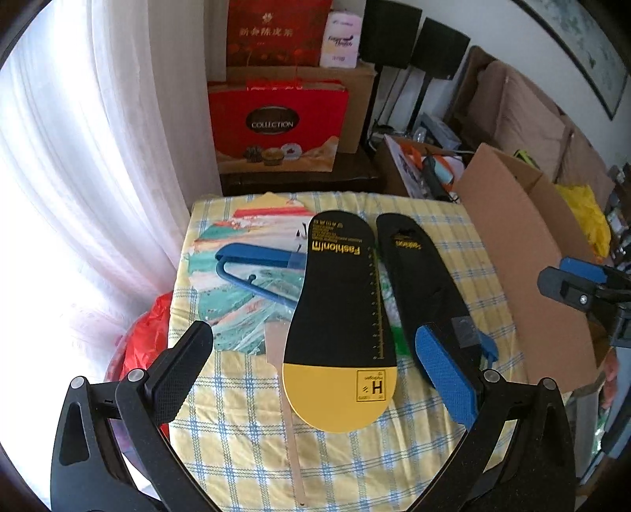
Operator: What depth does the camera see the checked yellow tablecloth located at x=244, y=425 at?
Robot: 17.0 centimetres.
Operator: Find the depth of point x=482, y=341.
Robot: 21.8 centimetres.
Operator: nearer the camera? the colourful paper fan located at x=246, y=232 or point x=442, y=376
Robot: Point x=442, y=376.
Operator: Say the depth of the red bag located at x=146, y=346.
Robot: 27.6 centimetres.
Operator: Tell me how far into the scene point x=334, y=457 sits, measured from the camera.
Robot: 16.0 centimetres.
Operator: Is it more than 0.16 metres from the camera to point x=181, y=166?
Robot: Yes.
